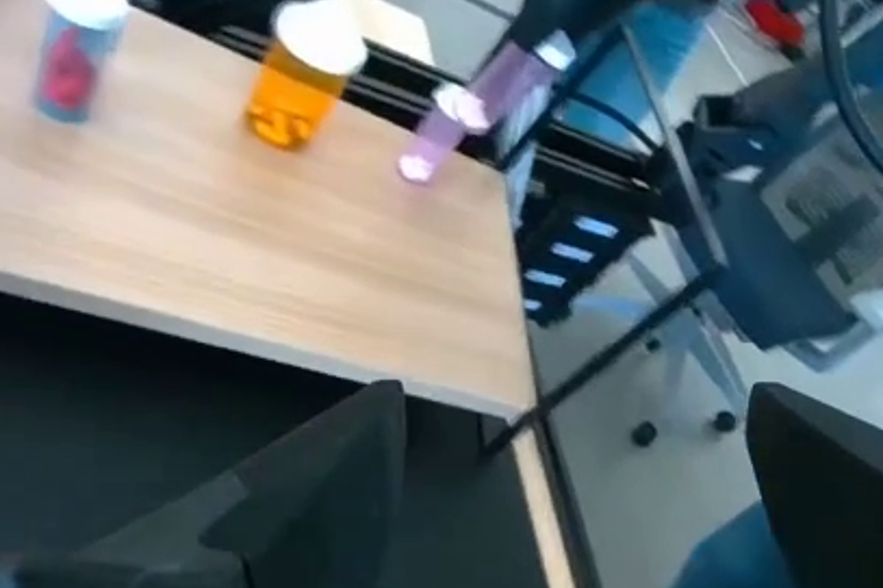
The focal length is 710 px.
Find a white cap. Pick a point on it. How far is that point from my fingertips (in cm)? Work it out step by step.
Where the fingertips would meet: pixel (581, 411), depth ≈ 11.0 cm
White cap: pixel (315, 22), depth ≈ 35.7 cm
Forward = object depth - fingertip depth = 35.7 - 11.0 = 24.7 cm
Right of the fingertips ≈ -11.2 cm
Down from the fingertips ≈ -15.5 cm
Distance = √(forward² + right² + down²) = √(24.7² + (-11.2)² + (-15.5)²) = 31.2 cm
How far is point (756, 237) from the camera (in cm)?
178.9
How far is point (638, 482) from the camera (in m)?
1.756
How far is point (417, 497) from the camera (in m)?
0.356
